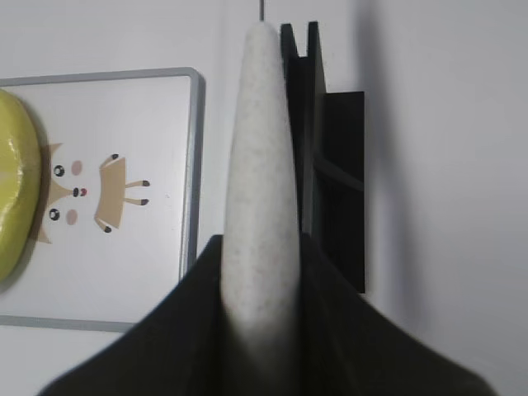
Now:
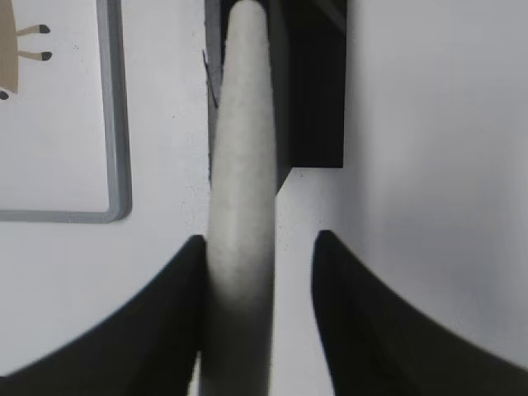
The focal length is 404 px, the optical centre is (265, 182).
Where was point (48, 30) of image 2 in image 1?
[148, 184]
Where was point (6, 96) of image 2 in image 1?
[109, 230]
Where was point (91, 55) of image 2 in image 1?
[177, 202]
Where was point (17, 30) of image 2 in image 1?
[126, 183]
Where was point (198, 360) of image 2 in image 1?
on the gripper
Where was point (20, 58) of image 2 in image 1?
[125, 203]
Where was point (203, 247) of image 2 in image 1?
on the gripper
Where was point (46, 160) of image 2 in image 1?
[132, 279]
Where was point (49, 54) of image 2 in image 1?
[147, 200]
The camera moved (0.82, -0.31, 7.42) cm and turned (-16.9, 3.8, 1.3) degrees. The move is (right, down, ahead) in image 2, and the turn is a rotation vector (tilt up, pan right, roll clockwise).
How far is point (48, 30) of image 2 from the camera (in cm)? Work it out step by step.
In image 1: (148, 184)
Lens distortion: small
Corrected for the turn = (148, 184) rotated by (16.9, -3.8, -1.3) degrees = (111, 63)
Shift in x = 111 − 48 = 63 px
Pixels from centre = 111 − 265 = -154 px
Depth = (focal length × move right − pixels from centre × move ahead) / shift = (404 × 0.82 − (-154) × 7.42) / 63 = (331.28 − (-1142.68)) / 63 = 1473.96 / 63 = 23.4 cm
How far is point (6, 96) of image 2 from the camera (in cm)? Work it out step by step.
In image 1: (109, 230)
Lens distortion: small
Corrected for the turn = (109, 230) rotated by (16.9, -3.8, -1.3) degrees = (76, 113)
Shift in x = 76 − 6 = 70 px
Pixels from centre = 76 − 265 = -189 px
Depth = (focal length × move right − pixels from centre × move ahead) / shift = (404 × 0.82 − (-189) × 7.42) / 70 = (331.28 − (-1402.38)) / 70 = 1733.66 / 70 = 24.8 cm
